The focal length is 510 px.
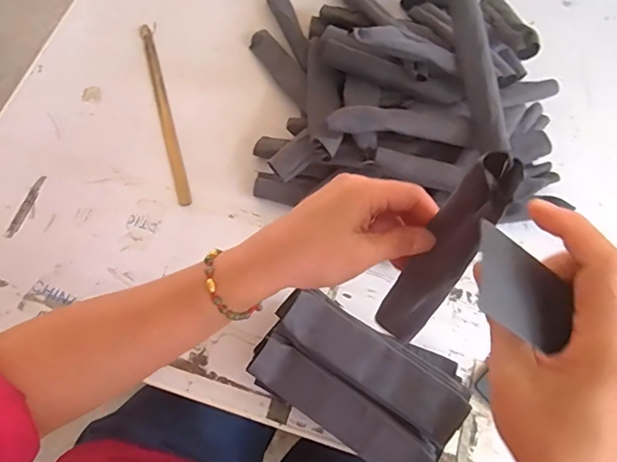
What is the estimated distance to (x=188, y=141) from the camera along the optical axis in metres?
0.626

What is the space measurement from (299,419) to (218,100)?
401mm

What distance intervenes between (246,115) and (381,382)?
1.193ft

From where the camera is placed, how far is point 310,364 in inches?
19.08

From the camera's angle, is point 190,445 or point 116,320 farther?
point 190,445

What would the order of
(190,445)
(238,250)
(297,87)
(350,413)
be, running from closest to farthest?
(238,250) < (350,413) < (190,445) < (297,87)

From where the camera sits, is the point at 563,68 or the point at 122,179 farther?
the point at 563,68

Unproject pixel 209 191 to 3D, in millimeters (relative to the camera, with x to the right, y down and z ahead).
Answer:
(-118, -47, 598)

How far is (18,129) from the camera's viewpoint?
2.007ft

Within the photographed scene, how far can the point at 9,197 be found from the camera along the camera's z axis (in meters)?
0.577

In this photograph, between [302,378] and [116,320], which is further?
[302,378]

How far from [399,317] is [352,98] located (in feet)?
0.972

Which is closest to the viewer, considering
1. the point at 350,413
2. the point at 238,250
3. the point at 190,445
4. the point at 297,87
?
the point at 238,250

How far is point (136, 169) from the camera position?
0.607m

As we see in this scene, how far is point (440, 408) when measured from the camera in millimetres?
456

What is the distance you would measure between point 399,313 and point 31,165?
18.37 inches

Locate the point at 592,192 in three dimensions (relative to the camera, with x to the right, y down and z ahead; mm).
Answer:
(360, -49, 641)

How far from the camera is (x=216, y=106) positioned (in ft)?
2.122

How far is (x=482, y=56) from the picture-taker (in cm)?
53.4

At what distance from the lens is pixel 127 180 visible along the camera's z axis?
23.66 inches

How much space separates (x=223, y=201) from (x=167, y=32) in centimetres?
27.0

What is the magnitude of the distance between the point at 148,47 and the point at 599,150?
0.616 metres

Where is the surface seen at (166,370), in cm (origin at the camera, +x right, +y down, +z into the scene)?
(-14.5, 14.2, 51.6)
